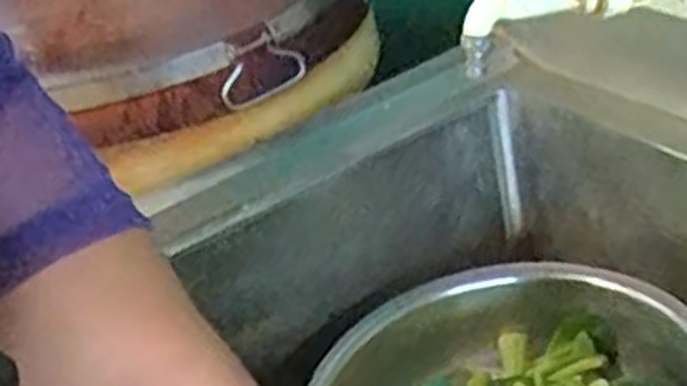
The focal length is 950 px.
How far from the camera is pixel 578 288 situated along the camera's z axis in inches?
33.21

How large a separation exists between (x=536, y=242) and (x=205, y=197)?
32.4 centimetres

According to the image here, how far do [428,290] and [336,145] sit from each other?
160mm

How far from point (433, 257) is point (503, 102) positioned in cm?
16.5

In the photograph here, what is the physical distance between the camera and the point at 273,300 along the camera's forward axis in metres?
0.852

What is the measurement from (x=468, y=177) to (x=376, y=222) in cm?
10.0

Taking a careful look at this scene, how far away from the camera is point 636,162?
79.4 cm

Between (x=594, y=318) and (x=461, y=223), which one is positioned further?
(x=461, y=223)

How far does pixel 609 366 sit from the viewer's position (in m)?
0.818

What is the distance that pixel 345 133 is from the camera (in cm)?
86.9

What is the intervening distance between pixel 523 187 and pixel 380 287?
17.1 cm

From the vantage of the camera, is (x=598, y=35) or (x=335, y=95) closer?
(x=598, y=35)

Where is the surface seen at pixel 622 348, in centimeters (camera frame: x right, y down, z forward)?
(24.7, 13.8, 81.2)

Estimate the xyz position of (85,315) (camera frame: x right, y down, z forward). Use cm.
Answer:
(-10.6, 5.1, 41.1)

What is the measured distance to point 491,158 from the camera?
0.905 metres

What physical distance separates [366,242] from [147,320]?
493 mm

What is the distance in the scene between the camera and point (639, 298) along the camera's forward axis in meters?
0.800

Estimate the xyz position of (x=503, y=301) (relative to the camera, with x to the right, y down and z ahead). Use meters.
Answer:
(0.148, 0.101, 0.871)

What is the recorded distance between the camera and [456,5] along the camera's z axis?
4.119ft

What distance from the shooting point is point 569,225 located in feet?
2.940

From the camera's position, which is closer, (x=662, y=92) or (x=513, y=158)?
(x=662, y=92)
